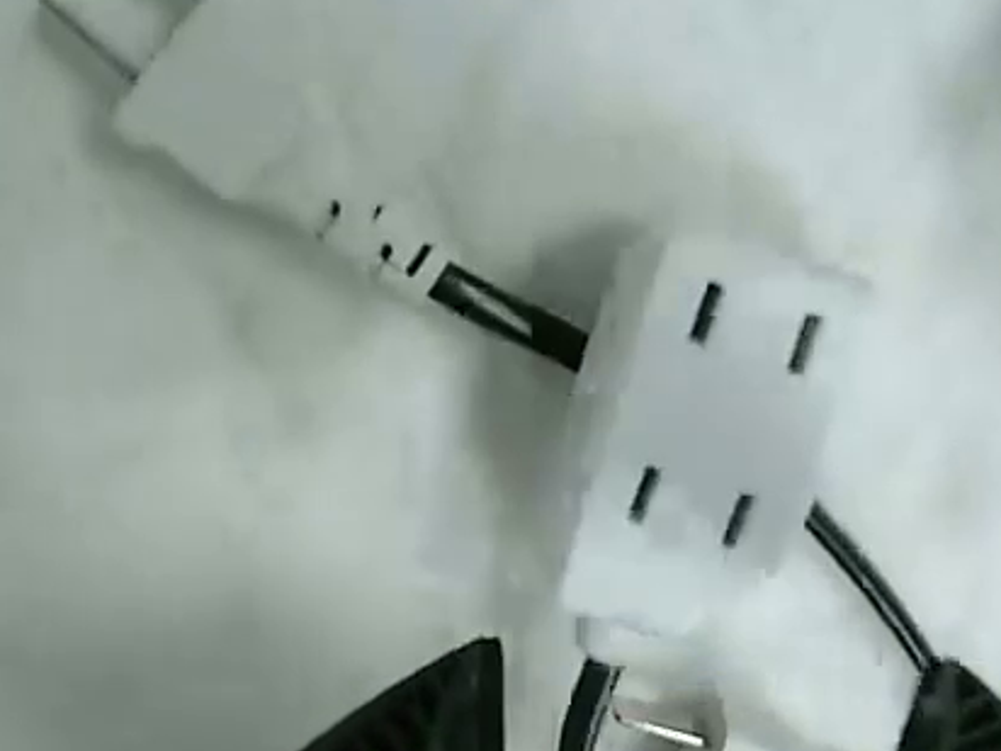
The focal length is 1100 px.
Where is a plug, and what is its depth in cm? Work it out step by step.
Position in the image: (720, 341)
Opposite edges: (568, 425), (813, 489)
Apparent size = sqrt((813 - 568)^2 + (489 - 425)^2) = 253 px
Physical size ≈ 3.1 cm
Distance from the camera = focal length * physical size / apparent size = 1100 * 3.1 / 253 = 13.5 cm
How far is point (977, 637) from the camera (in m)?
0.167
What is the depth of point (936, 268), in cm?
14.3
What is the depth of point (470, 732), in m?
0.123
